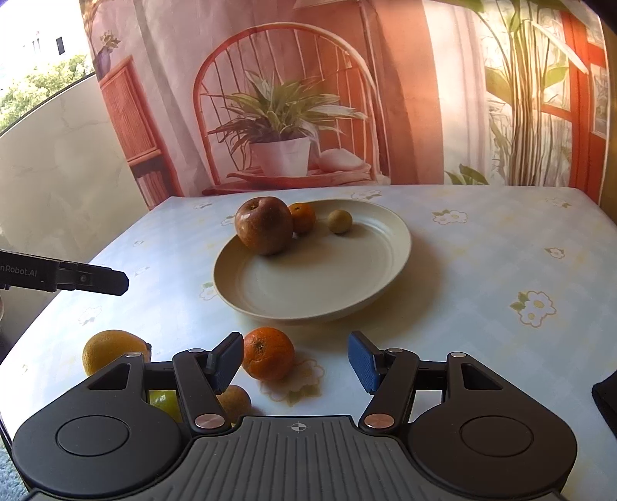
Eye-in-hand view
distance between the small brownish round fruit at (x=340, y=221) and the plant at (x=285, y=126)	32 centimeters.
camera depth of the brown fruit at (x=235, y=400)	17 centimeters.
line length the small tangerine at (x=304, y=217) to the point at (x=503, y=129)	41 centimeters.
lens-to-plant at (x=285, y=126) distance	53 centimeters.
range to the small tangerine at (x=304, y=217)	33 centimeters.
depth reading for the point at (x=106, y=352)	18 centimeters.
closer one (the small brownish round fruit at (x=340, y=221), the cream plate at (x=270, y=293))	The cream plate.
